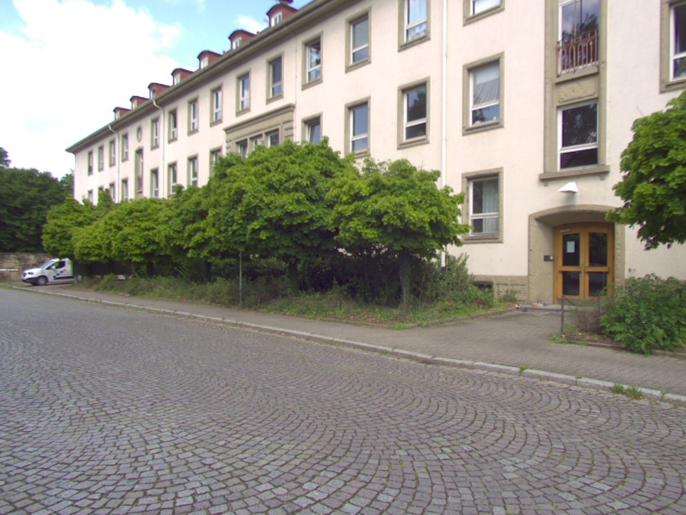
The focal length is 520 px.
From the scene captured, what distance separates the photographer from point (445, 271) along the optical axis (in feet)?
56.1

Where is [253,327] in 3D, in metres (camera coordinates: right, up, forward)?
(-2.22, -1.69, 13.04)

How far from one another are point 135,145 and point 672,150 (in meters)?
37.7

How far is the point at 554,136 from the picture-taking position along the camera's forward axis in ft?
47.6

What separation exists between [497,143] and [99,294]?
845 inches

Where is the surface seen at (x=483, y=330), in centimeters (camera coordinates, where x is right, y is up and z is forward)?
(308, -155, 1119)

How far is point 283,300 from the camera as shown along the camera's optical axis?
1564 centimetres

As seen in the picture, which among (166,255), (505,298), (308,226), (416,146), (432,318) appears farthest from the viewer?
(166,255)

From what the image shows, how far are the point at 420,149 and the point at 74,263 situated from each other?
84.1ft

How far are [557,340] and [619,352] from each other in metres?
1.40

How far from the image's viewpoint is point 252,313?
15.6m

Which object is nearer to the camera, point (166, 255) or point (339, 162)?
point (339, 162)

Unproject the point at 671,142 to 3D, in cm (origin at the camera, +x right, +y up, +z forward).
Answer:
(517, 176, 795)

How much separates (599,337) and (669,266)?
4632 mm

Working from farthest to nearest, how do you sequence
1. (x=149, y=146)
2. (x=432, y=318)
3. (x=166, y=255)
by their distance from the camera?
1. (x=149, y=146)
2. (x=166, y=255)
3. (x=432, y=318)

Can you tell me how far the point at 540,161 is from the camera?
14.6m

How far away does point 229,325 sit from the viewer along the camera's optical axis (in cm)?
1379

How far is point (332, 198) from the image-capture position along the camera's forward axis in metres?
14.6

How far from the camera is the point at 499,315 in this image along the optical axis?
1356 centimetres

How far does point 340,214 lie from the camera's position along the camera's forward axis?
13.1 metres

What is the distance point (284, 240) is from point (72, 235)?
1986 centimetres

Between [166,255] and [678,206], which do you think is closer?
[678,206]

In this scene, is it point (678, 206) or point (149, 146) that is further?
point (149, 146)
